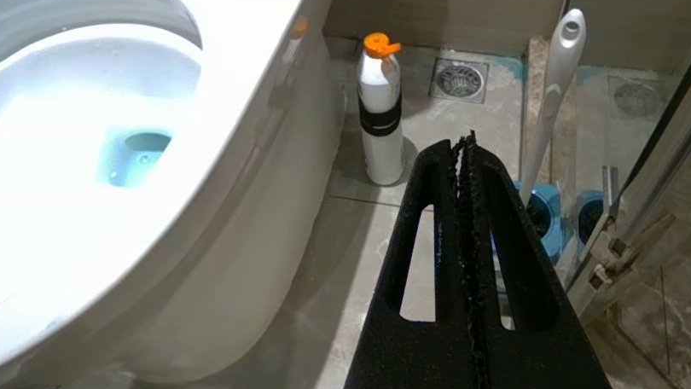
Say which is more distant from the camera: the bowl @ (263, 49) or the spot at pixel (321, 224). spot at pixel (321, 224)
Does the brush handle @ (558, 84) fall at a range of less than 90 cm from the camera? Yes.
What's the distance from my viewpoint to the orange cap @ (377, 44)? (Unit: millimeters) 674
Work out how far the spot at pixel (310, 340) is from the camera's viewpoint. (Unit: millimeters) 763
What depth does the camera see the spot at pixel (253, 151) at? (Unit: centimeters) 50
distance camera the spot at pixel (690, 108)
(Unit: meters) 0.31
